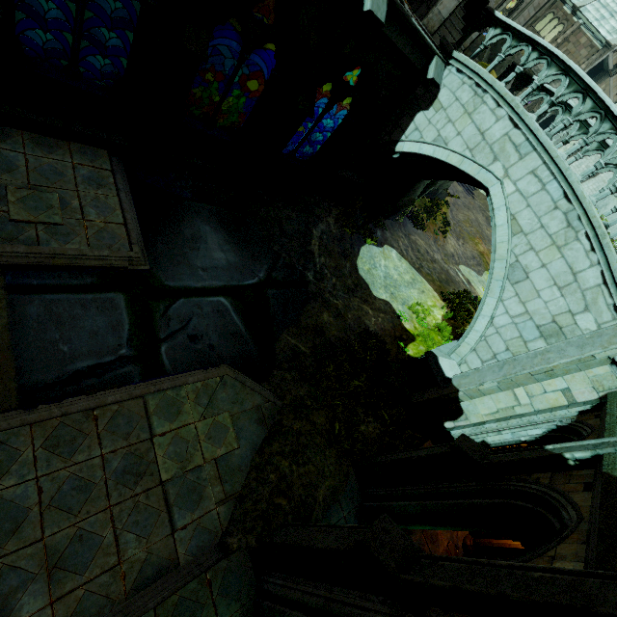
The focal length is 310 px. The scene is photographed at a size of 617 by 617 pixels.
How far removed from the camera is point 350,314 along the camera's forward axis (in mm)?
11312

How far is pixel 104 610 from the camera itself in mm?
4371

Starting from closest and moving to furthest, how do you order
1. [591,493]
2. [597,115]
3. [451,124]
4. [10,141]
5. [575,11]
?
[591,493] → [10,141] → [597,115] → [451,124] → [575,11]

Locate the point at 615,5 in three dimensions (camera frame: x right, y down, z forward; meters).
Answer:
(31.79, -31.39, 31.94)

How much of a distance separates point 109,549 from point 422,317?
39.7 feet

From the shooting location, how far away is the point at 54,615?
13.4ft

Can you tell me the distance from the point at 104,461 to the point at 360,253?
37.2 feet

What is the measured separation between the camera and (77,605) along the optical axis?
423 cm

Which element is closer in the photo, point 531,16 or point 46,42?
point 46,42

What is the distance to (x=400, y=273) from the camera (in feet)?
49.0

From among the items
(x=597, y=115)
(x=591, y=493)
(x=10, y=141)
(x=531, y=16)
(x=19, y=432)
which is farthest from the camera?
(x=531, y=16)

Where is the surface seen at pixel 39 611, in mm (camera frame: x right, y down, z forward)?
(-3518, 3958, 4027)

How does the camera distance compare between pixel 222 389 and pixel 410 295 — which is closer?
pixel 222 389

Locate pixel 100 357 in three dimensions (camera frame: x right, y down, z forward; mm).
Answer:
(-4025, 943, 5977)

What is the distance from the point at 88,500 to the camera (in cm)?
479

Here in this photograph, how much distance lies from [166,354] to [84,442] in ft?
7.08

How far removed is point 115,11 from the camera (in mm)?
14227

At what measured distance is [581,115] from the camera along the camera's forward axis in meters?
7.46

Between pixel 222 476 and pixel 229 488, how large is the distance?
0.90ft

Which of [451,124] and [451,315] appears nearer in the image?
[451,124]

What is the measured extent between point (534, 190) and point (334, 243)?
6.47m

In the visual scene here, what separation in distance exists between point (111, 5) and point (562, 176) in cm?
1944

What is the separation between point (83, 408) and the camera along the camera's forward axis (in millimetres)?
5195
